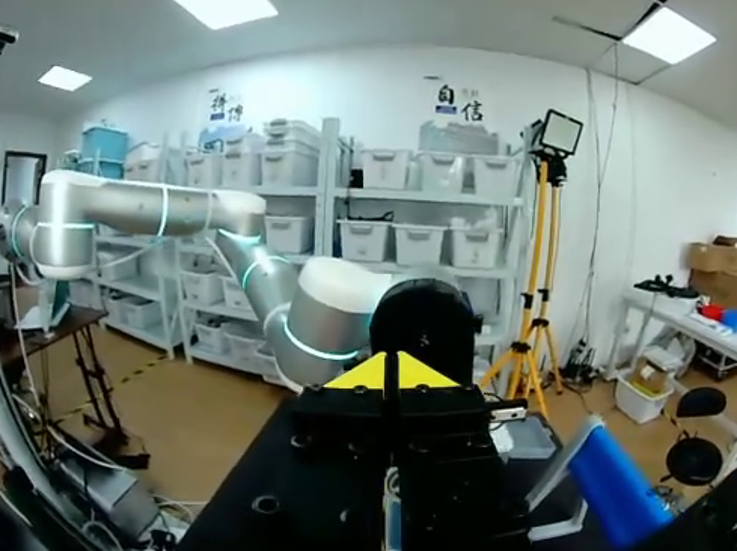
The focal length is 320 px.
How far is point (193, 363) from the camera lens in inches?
89.22

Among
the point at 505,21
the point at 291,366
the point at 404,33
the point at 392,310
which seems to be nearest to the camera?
the point at 392,310

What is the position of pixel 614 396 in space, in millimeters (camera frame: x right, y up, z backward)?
(1835, -1007, -1771)

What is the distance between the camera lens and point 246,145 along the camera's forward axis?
1853 mm

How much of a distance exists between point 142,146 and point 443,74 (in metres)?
2.601

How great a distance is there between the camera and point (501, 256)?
6.670 feet

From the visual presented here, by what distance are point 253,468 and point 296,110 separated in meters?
2.481

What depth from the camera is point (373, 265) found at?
5.976 feet

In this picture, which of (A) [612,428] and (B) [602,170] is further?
(B) [602,170]

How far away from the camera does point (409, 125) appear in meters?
2.167

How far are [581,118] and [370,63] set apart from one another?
179.3 cm

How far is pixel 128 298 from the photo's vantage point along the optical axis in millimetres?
2465

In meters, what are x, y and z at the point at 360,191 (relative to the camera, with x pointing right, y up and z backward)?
(-0.046, 0.474, -1.766)

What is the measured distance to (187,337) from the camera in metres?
2.267

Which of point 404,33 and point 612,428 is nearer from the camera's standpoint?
point 612,428

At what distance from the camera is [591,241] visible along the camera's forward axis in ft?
6.855

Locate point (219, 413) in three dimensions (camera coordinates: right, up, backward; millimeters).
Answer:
(-948, -888, -1723)

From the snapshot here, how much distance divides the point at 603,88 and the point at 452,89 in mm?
1408

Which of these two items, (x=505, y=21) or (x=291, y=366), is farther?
(x=505, y=21)

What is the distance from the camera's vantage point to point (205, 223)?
565 millimetres

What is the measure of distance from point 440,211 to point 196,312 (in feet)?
7.082

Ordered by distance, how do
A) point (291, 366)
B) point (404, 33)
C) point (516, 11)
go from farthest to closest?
point (404, 33), point (516, 11), point (291, 366)

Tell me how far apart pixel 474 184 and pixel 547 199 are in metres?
0.750
